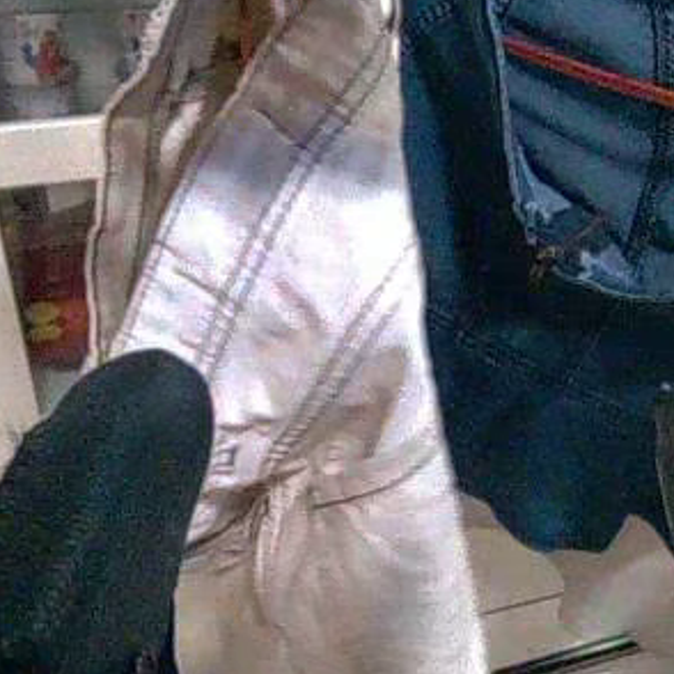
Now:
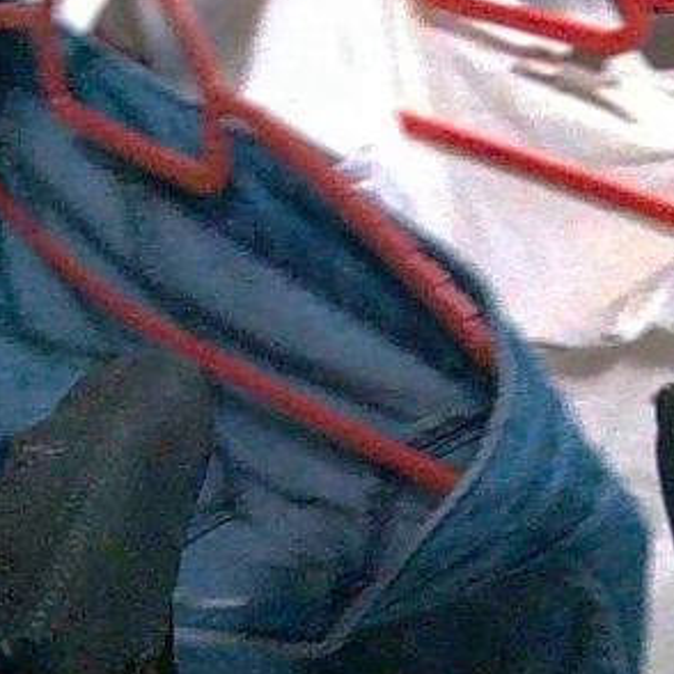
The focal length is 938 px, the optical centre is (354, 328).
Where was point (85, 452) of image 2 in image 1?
on the gripper
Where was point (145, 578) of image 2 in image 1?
on the gripper
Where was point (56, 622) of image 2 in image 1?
on the gripper
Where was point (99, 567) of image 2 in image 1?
on the gripper
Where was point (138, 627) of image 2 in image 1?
on the gripper
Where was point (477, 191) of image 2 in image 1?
out of view
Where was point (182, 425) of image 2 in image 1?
on the gripper
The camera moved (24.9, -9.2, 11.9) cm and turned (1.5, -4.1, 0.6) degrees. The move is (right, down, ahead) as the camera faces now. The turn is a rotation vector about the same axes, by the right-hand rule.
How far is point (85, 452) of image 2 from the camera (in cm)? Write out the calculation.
Match in image 1: it moves with the camera, so can't triangulate
Estimated depth: about 7.7 cm
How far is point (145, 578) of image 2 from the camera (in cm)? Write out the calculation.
Match in image 1: it moves with the camera, so can't triangulate
Estimated depth: about 7.9 cm
